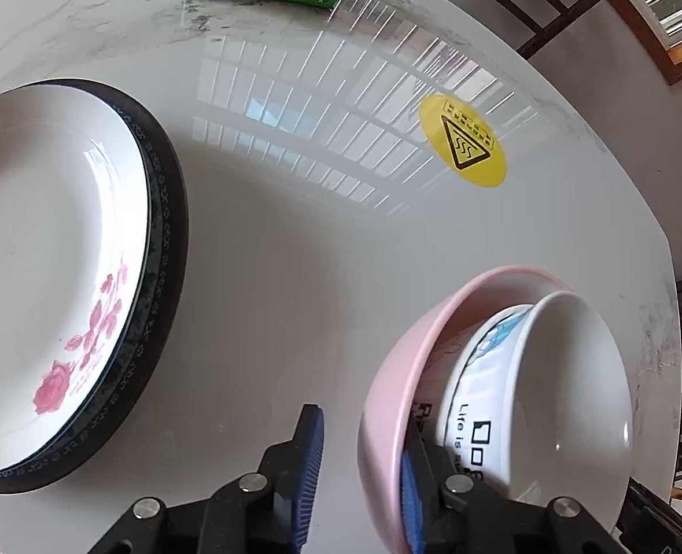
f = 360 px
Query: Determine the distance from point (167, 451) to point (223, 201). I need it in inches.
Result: 5 inches.
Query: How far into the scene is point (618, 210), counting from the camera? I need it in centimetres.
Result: 42 centimetres.
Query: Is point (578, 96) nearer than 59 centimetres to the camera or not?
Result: No.
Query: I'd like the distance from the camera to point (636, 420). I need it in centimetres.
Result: 31 centimetres.
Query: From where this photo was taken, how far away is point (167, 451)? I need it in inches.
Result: 5 inches.
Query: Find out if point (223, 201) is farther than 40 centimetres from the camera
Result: No.
